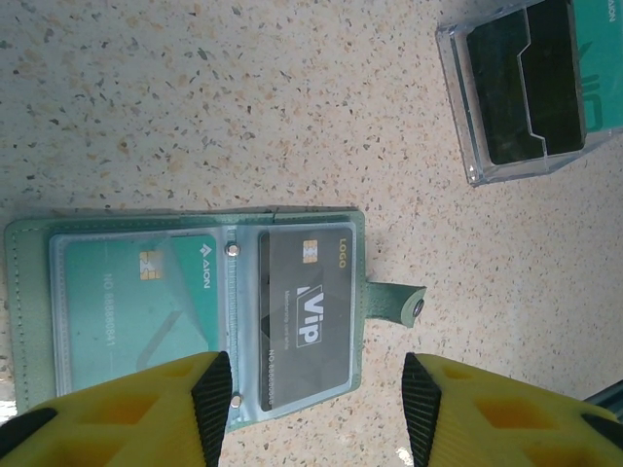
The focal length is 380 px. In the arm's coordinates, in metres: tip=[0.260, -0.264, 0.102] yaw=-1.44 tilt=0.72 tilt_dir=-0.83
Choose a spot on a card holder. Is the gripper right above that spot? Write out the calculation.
Card holder: pixel (33, 240)
Where the gripper would land: (207, 301)
Offset right in the image ≈ -0.058 m
Offset up in the image ≈ 0.029 m
Image right, in the arm's axes = (cos(yaw), sin(yaw)) = (cos(-1.44), sin(-1.44)) = (0.130, -0.991)
Image up, in the arm's axes = (-sin(yaw), cos(yaw)) = (0.991, 0.130)
Move = offset right · image right + offset up · image up = -0.058 · (0.130, -0.991) + 0.029 · (0.991, 0.130) = (0.021, 0.061) m
Goal = tip + move = (0.260, -0.264) + (0.021, 0.061) = (0.281, -0.203) m
Length of the move = √(0.021² + 0.061²) = 0.065 m
Lined up (within 0.02 m)? 0.065 ≥ 0.02, so no
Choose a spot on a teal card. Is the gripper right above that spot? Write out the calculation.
Teal card: pixel (141, 306)
Where the gripper would land: (207, 301)
Offset right in the image ≈ -0.025 m
Offset up in the image ≈ 0.002 m
Image right, in the arm's axes = (cos(yaw), sin(yaw)) = (cos(-1.44), sin(-1.44)) = (0.130, -0.991)
Image up, in the arm's axes = (-sin(yaw), cos(yaw)) = (0.991, 0.130)
Move = offset right · image right + offset up · image up = -0.025 · (0.130, -0.991) + 0.002 · (0.991, 0.130) = (-0.001, 0.025) m
Goal = tip + move = (0.260, -0.264) + (-0.001, 0.025) = (0.259, -0.239) m
Length of the move = √((-0.001)² + 0.025²) = 0.025 m
Lined up (within 0.02 m)? 0.025 ≥ 0.02, so no
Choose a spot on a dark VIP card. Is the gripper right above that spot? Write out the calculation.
Dark VIP card: pixel (306, 265)
Where the gripper would land: (207, 301)
Offset right in the image ≈ 0.049 m
Offset up in the image ≈ 0.012 m
Image right, in the arm's axes = (cos(yaw), sin(yaw)) = (cos(-1.44), sin(-1.44)) = (0.130, -0.991)
Image up, in the arm's axes = (-sin(yaw), cos(yaw)) = (0.991, 0.130)
Move = offset right · image right + offset up · image up = 0.049 · (0.130, -0.991) + 0.012 · (0.991, 0.130) = (0.018, -0.047) m
Goal = tip + move = (0.260, -0.264) + (0.018, -0.047) = (0.278, -0.311) m
Length of the move = √(0.018² + (-0.047)²) = 0.050 m
Lined up (within 0.02 m)? 0.050 ≥ 0.02, so no
